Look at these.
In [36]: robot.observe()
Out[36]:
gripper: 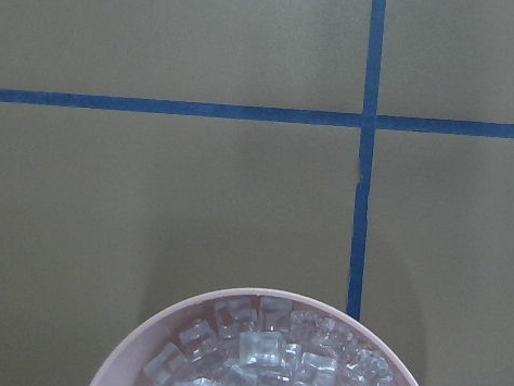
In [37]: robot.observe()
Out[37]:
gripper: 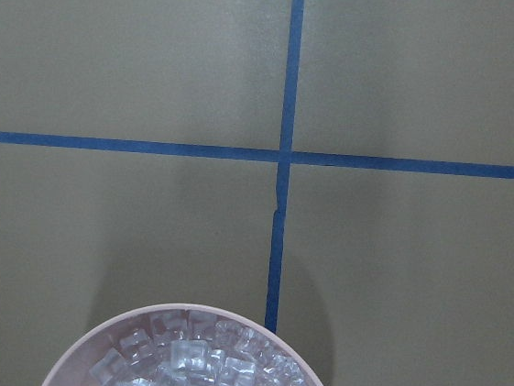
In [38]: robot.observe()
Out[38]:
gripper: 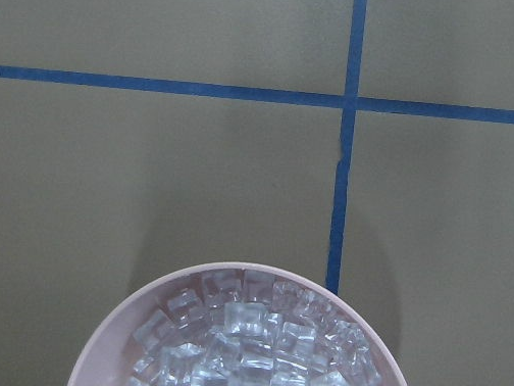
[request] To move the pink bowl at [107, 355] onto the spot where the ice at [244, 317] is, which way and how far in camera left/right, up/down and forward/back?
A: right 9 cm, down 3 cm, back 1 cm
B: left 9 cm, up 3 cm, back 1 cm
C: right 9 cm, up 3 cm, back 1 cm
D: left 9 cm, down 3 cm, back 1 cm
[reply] C: right 9 cm, up 3 cm, back 1 cm
